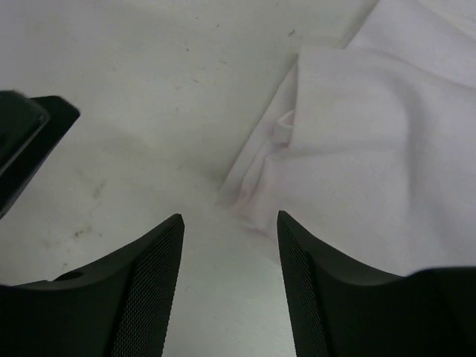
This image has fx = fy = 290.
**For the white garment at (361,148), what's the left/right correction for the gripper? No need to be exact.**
Right: 3 inches

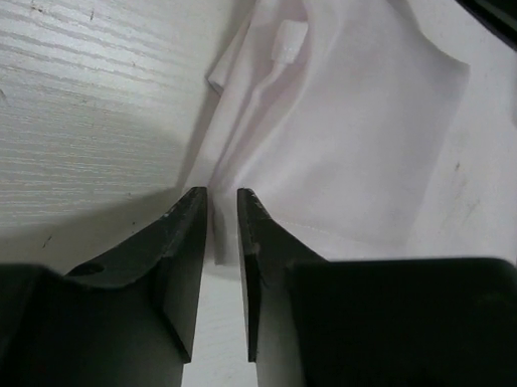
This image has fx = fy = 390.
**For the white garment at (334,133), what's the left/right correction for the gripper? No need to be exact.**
Right: 2 inches

